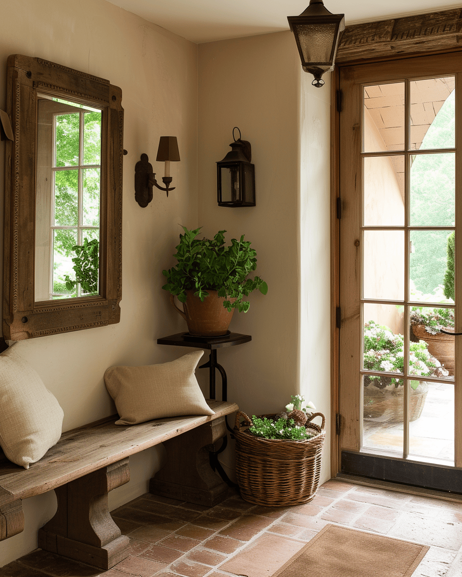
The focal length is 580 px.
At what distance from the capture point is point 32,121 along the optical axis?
242cm

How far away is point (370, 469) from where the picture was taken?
3.46 meters

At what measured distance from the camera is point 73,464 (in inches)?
88.3

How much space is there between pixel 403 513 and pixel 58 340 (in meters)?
1.96

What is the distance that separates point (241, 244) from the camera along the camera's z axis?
3145 mm

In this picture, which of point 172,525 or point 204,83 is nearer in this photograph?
point 172,525

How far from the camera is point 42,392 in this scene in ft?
7.76

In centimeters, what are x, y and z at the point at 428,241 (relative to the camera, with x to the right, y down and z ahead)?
(112, -27, 329)

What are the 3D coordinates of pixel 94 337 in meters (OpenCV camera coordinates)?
(-0.68, 0.24, 2.86)

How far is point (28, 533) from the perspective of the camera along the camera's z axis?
2.59 metres

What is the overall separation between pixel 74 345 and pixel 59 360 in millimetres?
110

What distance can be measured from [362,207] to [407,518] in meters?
1.74

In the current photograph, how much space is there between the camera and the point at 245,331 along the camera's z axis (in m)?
3.42

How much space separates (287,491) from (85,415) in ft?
3.68

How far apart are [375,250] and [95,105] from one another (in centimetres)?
177

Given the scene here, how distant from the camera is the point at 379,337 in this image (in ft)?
11.3

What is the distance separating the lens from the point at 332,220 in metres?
3.50

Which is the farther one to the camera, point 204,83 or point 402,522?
point 204,83

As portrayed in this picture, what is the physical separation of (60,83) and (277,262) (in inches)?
57.9

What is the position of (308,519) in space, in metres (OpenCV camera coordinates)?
(0.40, 1.17, 2.94)
